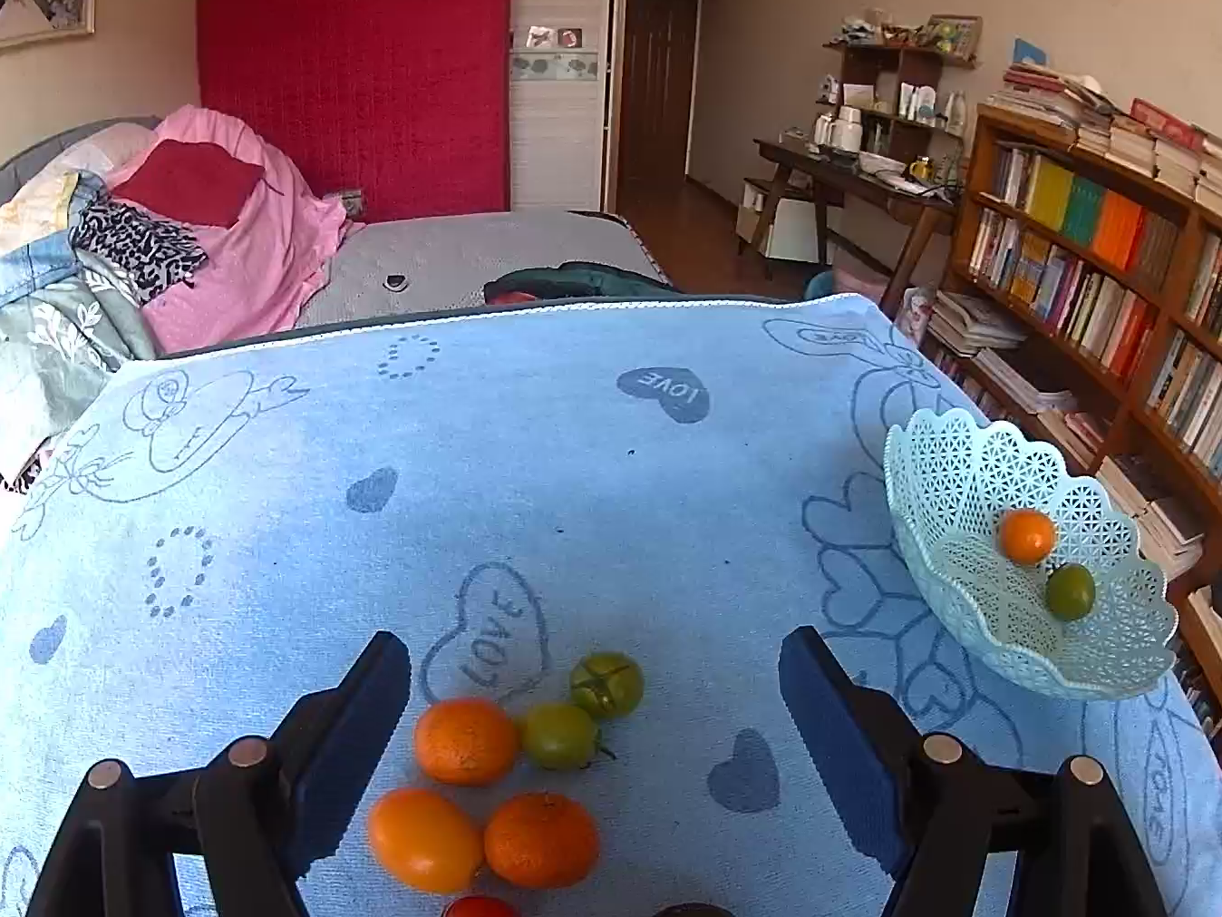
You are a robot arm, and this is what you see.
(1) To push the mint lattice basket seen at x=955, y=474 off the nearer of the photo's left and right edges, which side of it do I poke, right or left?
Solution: left
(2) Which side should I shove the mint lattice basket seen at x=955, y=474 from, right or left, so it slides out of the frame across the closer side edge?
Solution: left
